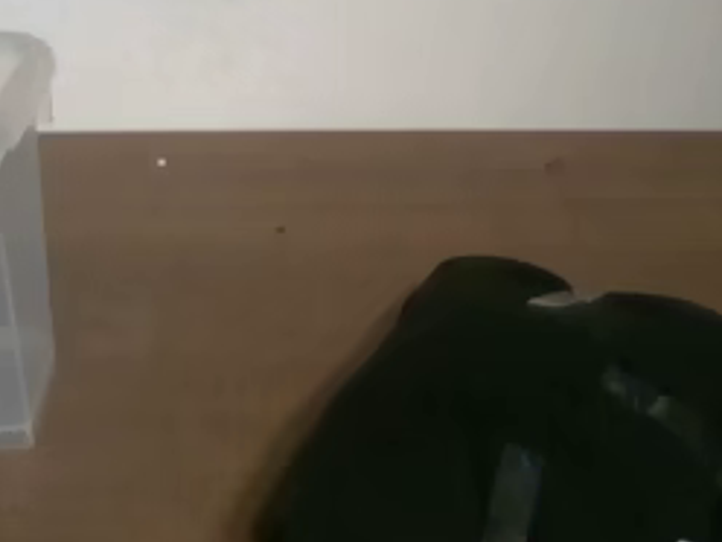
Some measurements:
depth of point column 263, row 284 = 47.0 centimetres
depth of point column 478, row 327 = 34.6 centimetres
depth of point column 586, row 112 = 63.3 centimetres
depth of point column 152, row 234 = 50.9 centimetres
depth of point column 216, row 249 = 49.8 centimetres
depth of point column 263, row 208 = 53.7 centimetres
